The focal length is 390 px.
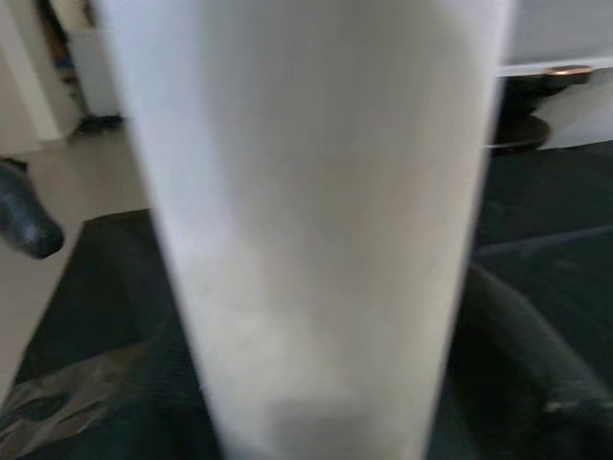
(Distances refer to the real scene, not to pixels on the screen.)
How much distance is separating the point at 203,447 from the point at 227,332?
1.8 cm

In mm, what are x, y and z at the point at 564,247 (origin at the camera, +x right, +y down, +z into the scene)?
(244, 21, 366)

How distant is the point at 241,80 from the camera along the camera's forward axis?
0.149 ft

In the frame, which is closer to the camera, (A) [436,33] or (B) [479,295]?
(A) [436,33]

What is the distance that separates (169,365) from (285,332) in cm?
1.9

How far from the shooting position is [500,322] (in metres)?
0.062

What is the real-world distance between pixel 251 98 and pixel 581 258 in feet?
1.327

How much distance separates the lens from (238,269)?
2.07 inches

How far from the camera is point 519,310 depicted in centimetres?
6.3

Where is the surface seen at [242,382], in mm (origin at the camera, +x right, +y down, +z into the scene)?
(-9, 23, 57)

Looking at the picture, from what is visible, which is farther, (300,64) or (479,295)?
(479,295)

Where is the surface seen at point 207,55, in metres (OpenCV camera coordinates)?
(-0.012, -0.020, 0.045)

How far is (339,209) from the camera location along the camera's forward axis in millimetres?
51

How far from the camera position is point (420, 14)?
0.042 m

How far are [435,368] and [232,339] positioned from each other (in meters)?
0.032

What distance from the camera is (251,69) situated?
4.5cm

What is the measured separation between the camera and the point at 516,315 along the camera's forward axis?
0.062 metres

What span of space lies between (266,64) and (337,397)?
0.046 meters

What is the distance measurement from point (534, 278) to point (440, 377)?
322 mm

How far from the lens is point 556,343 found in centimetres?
6.1
